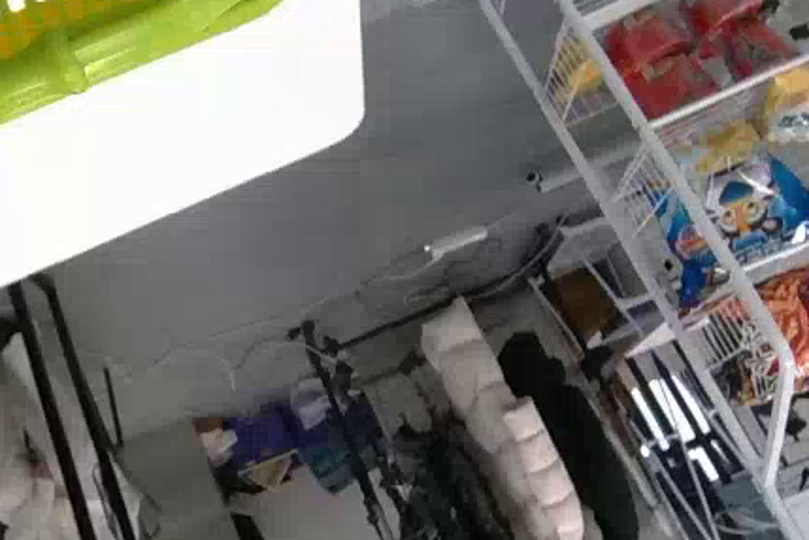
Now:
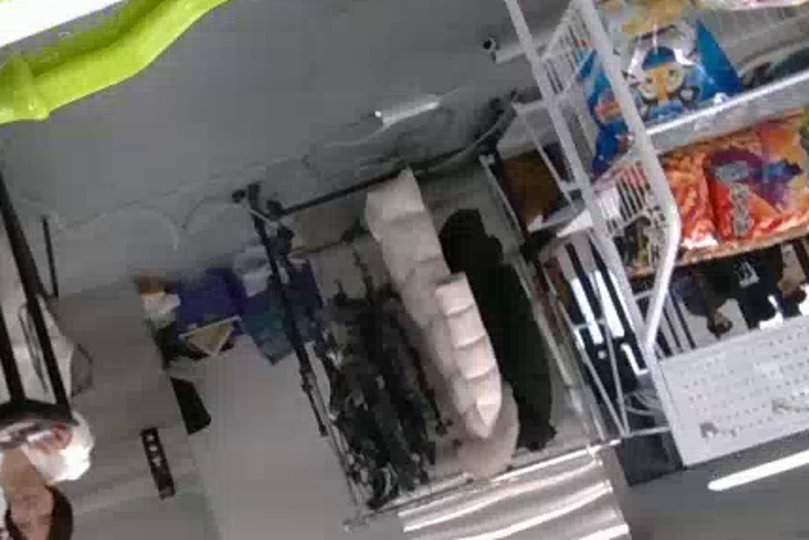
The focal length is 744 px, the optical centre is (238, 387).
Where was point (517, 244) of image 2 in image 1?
[577, 361]
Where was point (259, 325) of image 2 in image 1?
[317, 456]
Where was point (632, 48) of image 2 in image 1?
[708, 185]
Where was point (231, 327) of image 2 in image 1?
[289, 460]
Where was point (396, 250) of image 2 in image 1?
[457, 378]
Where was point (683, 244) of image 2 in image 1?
[794, 376]
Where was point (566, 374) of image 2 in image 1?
[648, 494]
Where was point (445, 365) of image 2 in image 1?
[519, 492]
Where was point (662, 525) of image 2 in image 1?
out of view
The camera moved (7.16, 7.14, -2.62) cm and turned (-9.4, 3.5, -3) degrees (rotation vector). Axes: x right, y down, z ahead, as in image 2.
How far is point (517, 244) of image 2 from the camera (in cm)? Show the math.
Match in image 1: (577, 361)
Lens distortion: small
Without the rotation = (577, 361) rotated by (9.4, -3.5, 3) degrees = (533, 256)
Disparity in x = 533 − 517 = 16 px
Pixels from centre = 533 − 238 = 295 px
Depth = (focal length × move right − pixels from centre × move ahead) / disparity = (744 × 7.16 − 295 × (-2.62)) / 16 = (5327.04 − (-772.9)) / 16 = 6099.94 / 16 = 381.2 cm
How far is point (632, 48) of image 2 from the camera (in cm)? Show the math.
Match in image 1: (708, 185)
Lens distortion: small
Without the rotation = (708, 185) rotated by (9.4, -3.5, 3) degrees = (684, 82)
Disparity in x = 684 − 632 = 52 px
Pixels from centre = 684 − 238 = 446 px
Depth = (focal length × move right − pixels from centre × move ahead) / disparity = (744 × 7.16 − 446 × (-2.62)) / 52 = (5327.04 − (-1168.52)) / 52 = 6495.56 / 52 = 124.9 cm
